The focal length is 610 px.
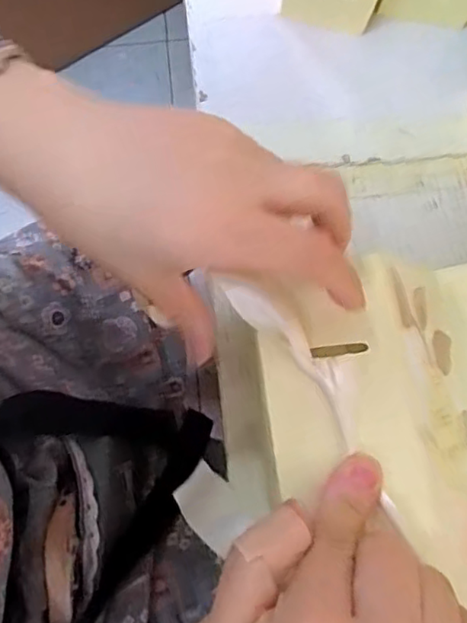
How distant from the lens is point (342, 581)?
21.8 cm

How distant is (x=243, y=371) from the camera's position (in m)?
0.363

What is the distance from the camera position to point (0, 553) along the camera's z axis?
0.315 metres

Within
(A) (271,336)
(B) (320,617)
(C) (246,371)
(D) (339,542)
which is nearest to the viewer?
(B) (320,617)

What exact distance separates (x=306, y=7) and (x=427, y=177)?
137 millimetres

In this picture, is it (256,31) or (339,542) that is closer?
(339,542)

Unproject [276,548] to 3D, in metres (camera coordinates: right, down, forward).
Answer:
(0.014, 0.077, 0.223)

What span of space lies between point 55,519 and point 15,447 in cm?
5.5

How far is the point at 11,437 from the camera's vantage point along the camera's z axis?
40.9cm

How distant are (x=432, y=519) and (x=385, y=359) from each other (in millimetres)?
62

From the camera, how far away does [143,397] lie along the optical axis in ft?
2.008

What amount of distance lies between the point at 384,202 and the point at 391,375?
0.153 metres

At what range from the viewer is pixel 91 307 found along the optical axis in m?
0.584

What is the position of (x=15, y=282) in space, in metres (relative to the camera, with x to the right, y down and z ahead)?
(-0.206, -0.028, 0.565)

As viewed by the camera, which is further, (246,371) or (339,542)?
(246,371)

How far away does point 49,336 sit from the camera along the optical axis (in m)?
0.558

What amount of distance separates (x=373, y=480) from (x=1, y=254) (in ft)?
1.484

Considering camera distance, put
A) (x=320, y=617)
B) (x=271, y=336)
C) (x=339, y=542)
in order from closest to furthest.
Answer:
(x=320, y=617)
(x=339, y=542)
(x=271, y=336)

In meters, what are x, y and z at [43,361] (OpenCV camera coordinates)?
(-0.159, 0.039, 0.510)

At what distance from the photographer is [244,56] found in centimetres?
39.5

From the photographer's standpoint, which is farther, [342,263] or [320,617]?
[342,263]

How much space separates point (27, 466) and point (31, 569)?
5.9 centimetres

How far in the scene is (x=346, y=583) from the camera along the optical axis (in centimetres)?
21.8
